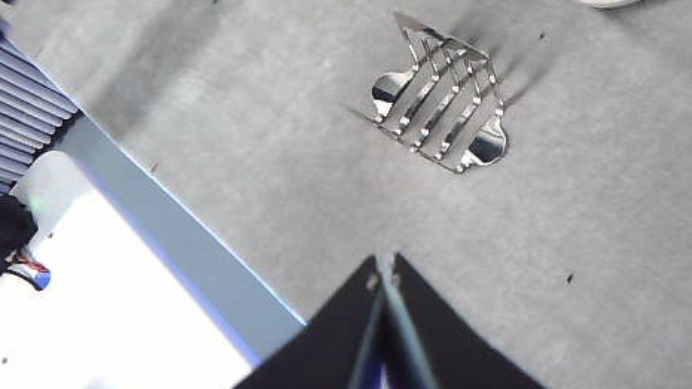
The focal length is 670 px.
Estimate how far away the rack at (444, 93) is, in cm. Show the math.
Physical span ≈ 8.7 cm
Edge pixels: (418, 153), (468, 43)
Apparent span = √((468 - 418)² + (153 - 43)²) = 121 px
Distance = focal length · physical span / apparent span = 670 · 8.7 / 121 = 48.2 cm
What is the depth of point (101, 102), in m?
0.608
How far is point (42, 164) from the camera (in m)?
0.607
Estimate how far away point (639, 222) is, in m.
0.393
